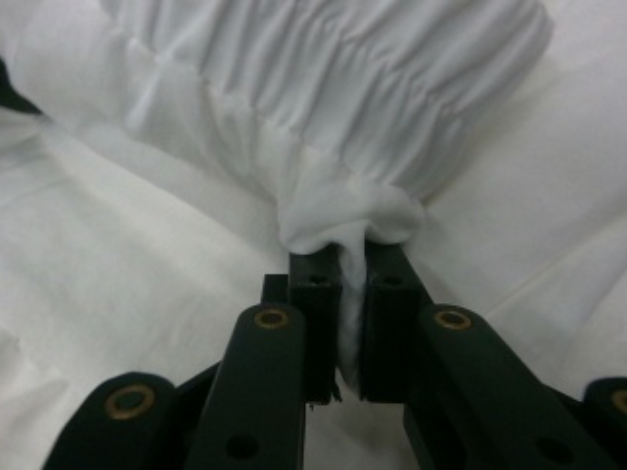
Of the two, the point at (x=151, y=412) and the point at (x=259, y=116), the farther is the point at (x=259, y=116).
Of the two, the point at (x=200, y=81) and the point at (x=445, y=83), the farther is the point at (x=200, y=81).
Of the two, the point at (x=553, y=81) and the point at (x=408, y=402), the farther is the point at (x=553, y=81).
Relative to the camera, the point at (x=365, y=312) sits at a depth of 8.0 centimetres.
The estimated distance from the point at (x=151, y=412) to the point at (x=408, y=402) is 4.6 centimetres.
The segment joining the point at (x=445, y=83) and the point at (x=365, y=312) has a length of 4.7 centimetres.
